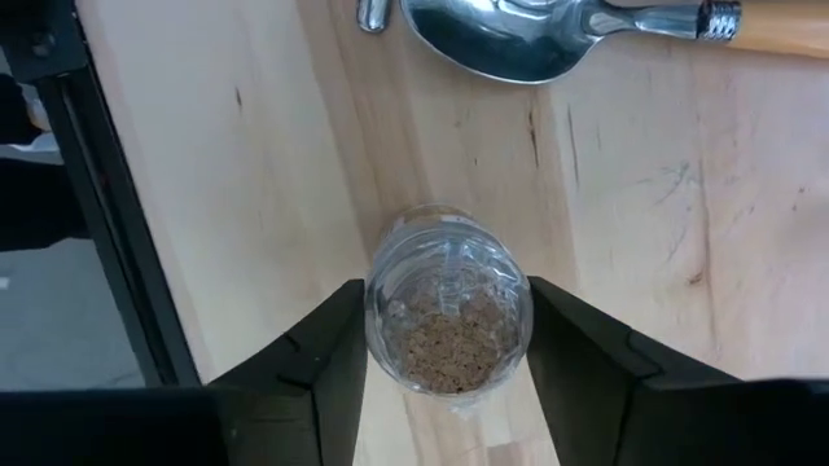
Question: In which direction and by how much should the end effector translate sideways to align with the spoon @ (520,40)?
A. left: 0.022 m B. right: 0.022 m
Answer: B

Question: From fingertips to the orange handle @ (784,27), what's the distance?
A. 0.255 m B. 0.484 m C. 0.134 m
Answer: C

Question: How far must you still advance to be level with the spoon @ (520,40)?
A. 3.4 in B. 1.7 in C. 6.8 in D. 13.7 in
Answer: B

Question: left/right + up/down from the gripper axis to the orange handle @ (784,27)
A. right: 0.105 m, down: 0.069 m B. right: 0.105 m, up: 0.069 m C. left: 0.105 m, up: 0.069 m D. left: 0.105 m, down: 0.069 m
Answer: B

